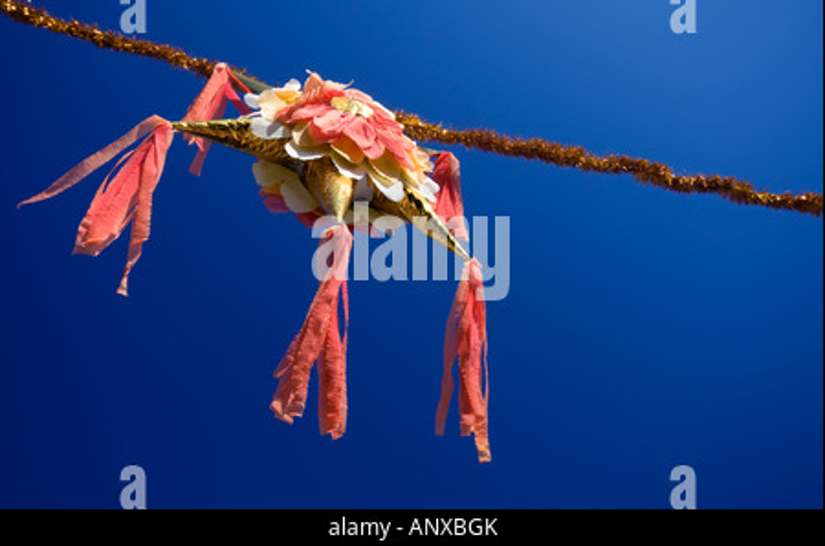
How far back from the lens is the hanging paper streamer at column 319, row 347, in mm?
~2155 mm.
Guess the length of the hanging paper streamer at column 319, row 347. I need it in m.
~0.340 m.
